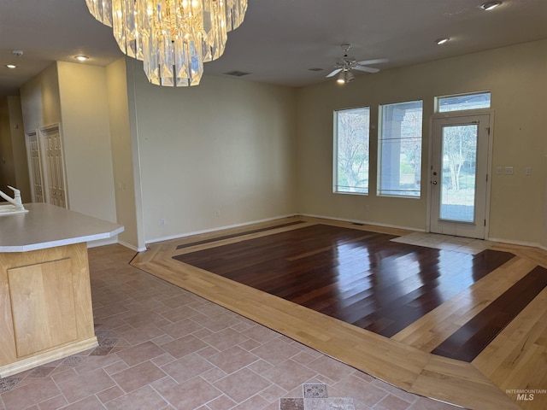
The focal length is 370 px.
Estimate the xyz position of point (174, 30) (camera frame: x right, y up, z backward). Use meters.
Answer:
(-0.74, 1.30, -2.75)

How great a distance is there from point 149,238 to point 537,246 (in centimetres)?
589

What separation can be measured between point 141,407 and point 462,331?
2394mm

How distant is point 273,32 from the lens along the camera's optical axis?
4.42 m

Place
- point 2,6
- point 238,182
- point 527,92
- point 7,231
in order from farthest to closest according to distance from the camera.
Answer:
point 238,182
point 527,92
point 2,6
point 7,231

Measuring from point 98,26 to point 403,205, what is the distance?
17.9ft

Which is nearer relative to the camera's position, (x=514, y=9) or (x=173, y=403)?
(x=173, y=403)

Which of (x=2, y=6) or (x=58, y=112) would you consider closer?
(x=2, y=6)

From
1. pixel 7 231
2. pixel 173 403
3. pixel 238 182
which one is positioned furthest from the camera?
pixel 238 182

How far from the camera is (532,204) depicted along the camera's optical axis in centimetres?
530

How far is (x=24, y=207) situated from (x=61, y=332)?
5.71 feet

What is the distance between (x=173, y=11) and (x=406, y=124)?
5032 mm

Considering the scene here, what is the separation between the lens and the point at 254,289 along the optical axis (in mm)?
3916

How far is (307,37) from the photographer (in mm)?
4621

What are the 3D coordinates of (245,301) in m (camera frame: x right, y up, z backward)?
(-0.27, -0.94, -3.62)

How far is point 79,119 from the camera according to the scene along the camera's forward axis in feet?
18.5

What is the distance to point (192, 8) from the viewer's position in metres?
2.69

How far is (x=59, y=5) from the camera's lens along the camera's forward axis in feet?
11.3

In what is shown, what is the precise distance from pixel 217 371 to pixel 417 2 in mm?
3756

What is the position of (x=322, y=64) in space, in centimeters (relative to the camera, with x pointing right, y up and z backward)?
(81, 233, -611)

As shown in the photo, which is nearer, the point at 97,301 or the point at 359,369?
the point at 359,369

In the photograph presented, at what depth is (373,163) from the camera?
7137 mm

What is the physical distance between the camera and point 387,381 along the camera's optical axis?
7.58 ft
